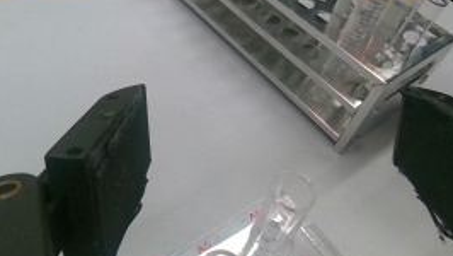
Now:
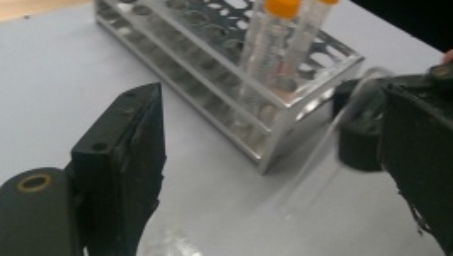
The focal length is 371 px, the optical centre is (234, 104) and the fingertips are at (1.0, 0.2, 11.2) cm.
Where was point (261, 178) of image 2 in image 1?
[338, 156]
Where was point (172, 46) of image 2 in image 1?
[250, 15]
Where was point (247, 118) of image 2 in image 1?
[329, 93]
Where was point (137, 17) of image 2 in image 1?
out of view
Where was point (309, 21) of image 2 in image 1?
out of view
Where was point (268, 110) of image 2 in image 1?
[355, 85]
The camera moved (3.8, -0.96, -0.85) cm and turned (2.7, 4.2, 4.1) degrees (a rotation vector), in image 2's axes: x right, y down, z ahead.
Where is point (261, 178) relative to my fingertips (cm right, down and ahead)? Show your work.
In image 1: (338, 156)
Lens distortion: small
With the camera's turn undone = (338, 156) rotated by (-2.7, -4.2, -4.1) degrees = (314, 166)
Disparity in x = 314 − 261 = 53 px
Pixels from centre = 314 − 234 = 80 px
Depth = (focal length × move right − pixels from centre × move ahead) / disparity = (371 × 3.8 − 80 × (-0.85)) / 53 = (1409.8 − (-68)) / 53 = 1477.8 / 53 = 27.9 cm
Right of the camera = (x − centre x) × depth / focal length = (261 − 234) × 27.9 / 371 = 2.0 cm
Down from the camera = (y − centre y) × depth / focal length = (178 − 104) × 27.9 / 371 = 5.6 cm
Offset = (right, down, depth) − fingertips = (2.0, 5.6, 27.9) − (1.0, 0.2, 11.2) = (1.0, 5.4, 16.7) cm
Is that point where the fingertips would close? no
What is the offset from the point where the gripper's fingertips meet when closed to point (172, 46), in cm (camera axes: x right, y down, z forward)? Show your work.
In image 1: (250, 15)
Lens distortion: small
With the camera's turn undone = (250, 15) rotated by (-2.7, -4.2, -4.1) degrees = (217, 33)
Disparity in x = 217 − 172 = 45 px
Pixels from centre = 217 − 234 = -17 px
Depth = (focal length × move right − pixels from centre × move ahead) / disparity = (371 × 3.8 − (-17) × (-0.85)) / 45 = (1409.8 − 14.45) / 45 = 1395.35 / 45 = 31.0 cm
Right of the camera = (x − centre x) × depth / focal length = (172 − 234) × 31.0 / 371 = -5.2 cm
Down from the camera = (y − centre y) × depth / focal length = (46 − 104) × 31.0 / 371 = -4.8 cm
Offset = (right, down, depth) − fingertips = (-5.2, -4.8, 31.0) − (1.0, 0.2, 11.2) = (-6.2, -5.0, 19.8) cm
Is that point where the fingertips would close? no
